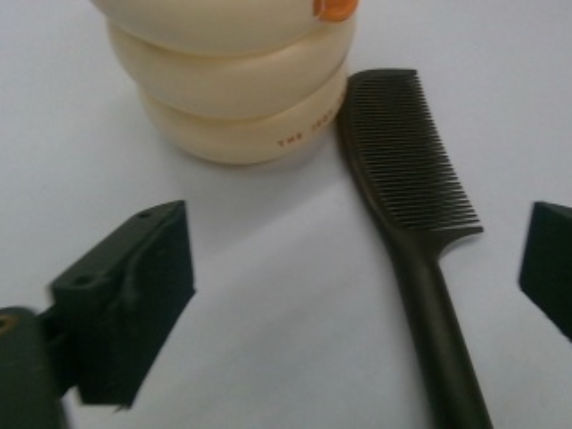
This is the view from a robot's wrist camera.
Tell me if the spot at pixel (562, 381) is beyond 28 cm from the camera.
nope
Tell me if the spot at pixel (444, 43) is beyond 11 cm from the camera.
yep
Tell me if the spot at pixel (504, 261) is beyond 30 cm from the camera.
nope
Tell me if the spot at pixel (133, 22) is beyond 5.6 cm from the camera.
yep
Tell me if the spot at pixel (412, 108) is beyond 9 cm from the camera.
yep
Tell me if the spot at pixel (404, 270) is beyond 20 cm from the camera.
nope
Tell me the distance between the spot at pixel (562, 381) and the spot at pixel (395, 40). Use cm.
19.8 cm
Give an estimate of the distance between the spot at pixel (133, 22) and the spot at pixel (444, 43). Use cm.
18.1 cm
